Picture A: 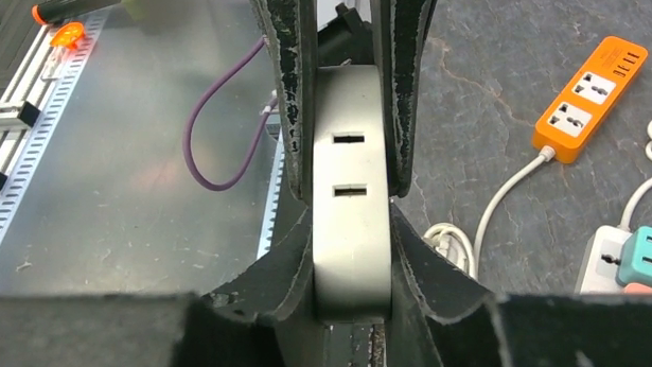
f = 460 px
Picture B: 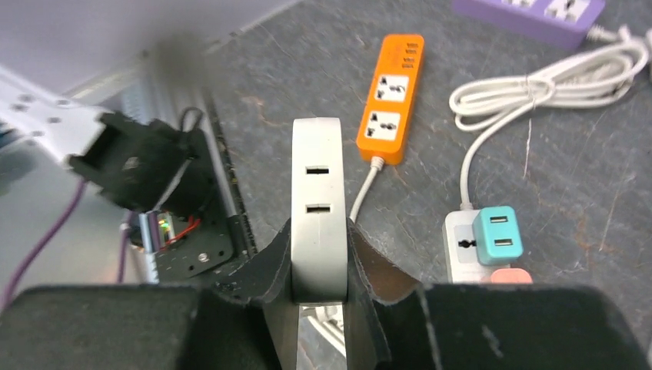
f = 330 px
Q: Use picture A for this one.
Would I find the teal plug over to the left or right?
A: Right.
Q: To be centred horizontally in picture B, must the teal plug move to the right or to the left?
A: Left.
